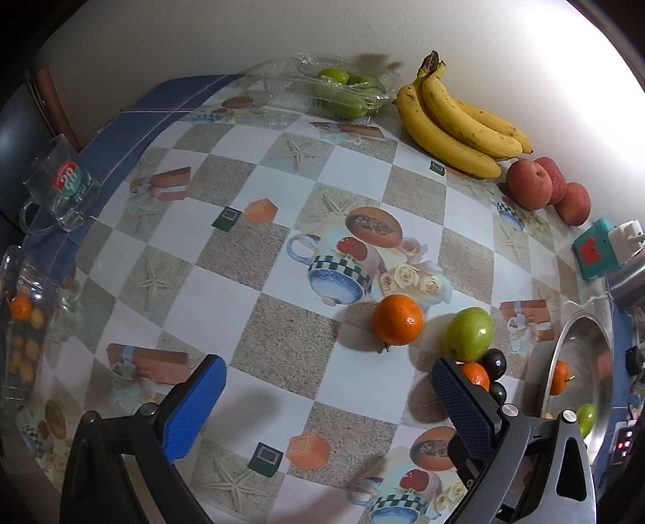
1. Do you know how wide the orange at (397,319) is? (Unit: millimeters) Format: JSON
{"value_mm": 35}
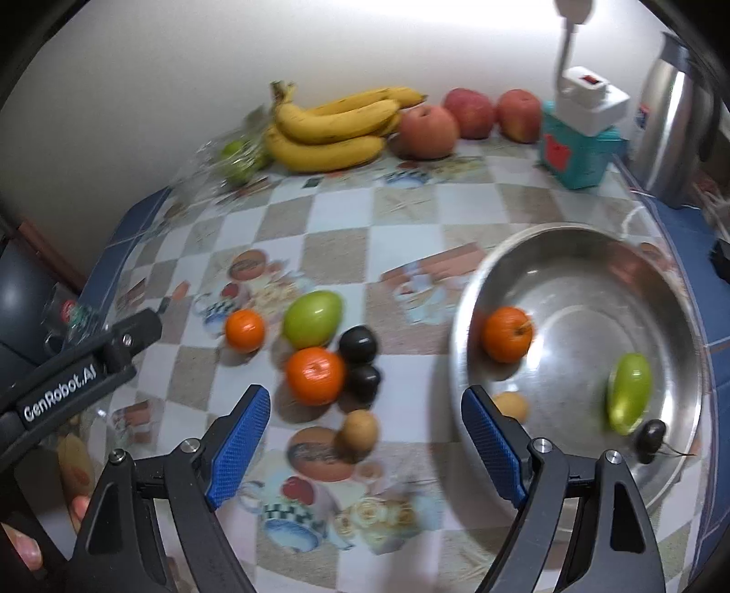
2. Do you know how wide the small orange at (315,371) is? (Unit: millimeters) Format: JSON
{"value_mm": 38}
